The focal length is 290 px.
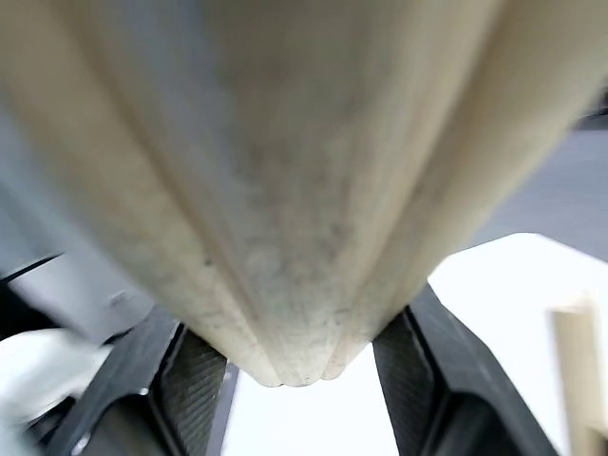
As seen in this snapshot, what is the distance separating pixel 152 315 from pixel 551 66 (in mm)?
78

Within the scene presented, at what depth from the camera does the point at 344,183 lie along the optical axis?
3.9 cm

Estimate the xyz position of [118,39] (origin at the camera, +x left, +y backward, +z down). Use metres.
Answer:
(0.018, -0.029, -0.021)

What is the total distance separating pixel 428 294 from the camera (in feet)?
0.22

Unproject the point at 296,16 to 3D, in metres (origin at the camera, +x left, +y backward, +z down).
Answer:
(0.000, -0.027, -0.021)

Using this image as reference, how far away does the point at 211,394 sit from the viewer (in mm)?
72

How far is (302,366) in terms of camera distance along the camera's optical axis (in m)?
0.09

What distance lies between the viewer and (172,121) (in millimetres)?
33

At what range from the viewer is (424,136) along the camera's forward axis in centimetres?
3.6

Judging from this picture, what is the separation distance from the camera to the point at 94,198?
0.130ft

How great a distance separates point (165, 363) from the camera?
0.06m

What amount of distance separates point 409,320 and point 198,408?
52mm

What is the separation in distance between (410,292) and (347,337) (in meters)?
0.02

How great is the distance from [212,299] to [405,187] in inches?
1.65

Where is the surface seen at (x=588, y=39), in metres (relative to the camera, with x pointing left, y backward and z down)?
(-0.031, -0.029, -0.022)

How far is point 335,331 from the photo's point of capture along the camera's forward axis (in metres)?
0.07

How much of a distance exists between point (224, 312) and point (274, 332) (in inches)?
0.51
